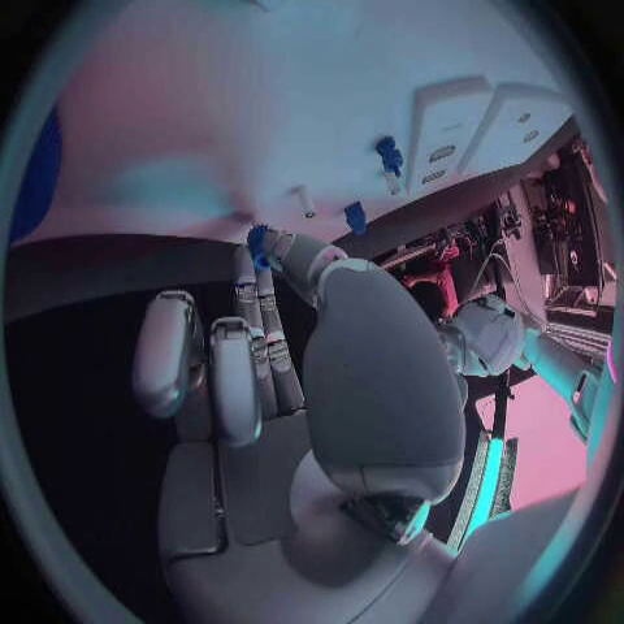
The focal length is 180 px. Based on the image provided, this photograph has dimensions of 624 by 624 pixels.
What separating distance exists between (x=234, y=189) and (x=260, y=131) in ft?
0.12

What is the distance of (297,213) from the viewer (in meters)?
0.15

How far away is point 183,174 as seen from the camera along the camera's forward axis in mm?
65

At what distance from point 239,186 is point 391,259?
5.157 ft

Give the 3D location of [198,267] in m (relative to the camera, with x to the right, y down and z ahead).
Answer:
(-0.117, -0.039, 0.165)

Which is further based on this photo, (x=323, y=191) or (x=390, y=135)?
(x=323, y=191)

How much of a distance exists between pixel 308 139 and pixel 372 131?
0.04m

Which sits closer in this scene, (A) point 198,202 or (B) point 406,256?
(A) point 198,202

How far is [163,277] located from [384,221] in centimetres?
30.1

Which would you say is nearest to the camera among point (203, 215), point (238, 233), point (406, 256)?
point (203, 215)

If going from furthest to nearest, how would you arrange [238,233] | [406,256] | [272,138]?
[406,256], [238,233], [272,138]

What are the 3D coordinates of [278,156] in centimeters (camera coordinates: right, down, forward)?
(-1.6, -6.9, 8.3)

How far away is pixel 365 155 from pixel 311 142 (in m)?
0.04

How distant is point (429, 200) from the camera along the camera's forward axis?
20.6 cm

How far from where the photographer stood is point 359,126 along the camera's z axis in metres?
0.07

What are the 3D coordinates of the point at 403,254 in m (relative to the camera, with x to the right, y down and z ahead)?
(0.817, -0.399, 1.341)

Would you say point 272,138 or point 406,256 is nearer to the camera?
point 272,138

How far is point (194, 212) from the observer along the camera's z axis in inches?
3.69

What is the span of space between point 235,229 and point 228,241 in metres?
0.02

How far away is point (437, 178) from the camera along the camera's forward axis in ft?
0.43

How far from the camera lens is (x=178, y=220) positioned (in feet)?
0.30

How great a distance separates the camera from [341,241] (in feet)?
0.90

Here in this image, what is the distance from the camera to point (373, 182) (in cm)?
13.6
